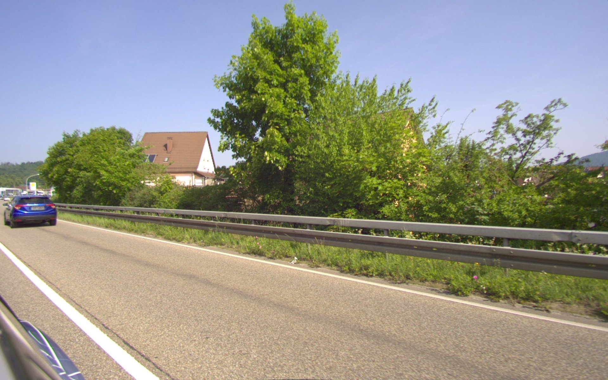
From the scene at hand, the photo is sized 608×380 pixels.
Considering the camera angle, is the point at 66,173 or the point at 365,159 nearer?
the point at 365,159

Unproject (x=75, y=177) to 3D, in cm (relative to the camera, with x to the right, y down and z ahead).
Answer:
(-1886, -90, 2660)

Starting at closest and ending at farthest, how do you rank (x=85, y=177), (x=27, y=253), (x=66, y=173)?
(x=27, y=253)
(x=85, y=177)
(x=66, y=173)

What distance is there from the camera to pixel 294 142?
966cm

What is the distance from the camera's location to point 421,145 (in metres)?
9.23

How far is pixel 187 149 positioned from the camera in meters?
46.8

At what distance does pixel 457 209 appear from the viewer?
23.7ft

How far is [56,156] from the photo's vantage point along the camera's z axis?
90.6 ft

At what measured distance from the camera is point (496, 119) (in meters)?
7.43

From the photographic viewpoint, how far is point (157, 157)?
4556 cm

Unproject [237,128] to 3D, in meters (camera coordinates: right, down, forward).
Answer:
(-2.21, -2.11, 11.27)

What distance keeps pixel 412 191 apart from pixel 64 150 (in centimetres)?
3051

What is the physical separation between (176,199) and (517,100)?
13856mm

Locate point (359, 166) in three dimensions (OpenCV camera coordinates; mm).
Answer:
(1609, -586, 8389)

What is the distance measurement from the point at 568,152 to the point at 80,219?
2194cm

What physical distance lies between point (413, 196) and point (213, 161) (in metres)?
48.9

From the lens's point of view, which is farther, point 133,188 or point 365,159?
point 133,188

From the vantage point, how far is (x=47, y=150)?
2951 cm

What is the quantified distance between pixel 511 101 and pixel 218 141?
8.74m

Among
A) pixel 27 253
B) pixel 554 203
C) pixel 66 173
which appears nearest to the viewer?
pixel 554 203

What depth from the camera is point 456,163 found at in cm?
833

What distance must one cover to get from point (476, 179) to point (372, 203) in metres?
2.52

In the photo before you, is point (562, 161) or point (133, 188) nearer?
point (562, 161)
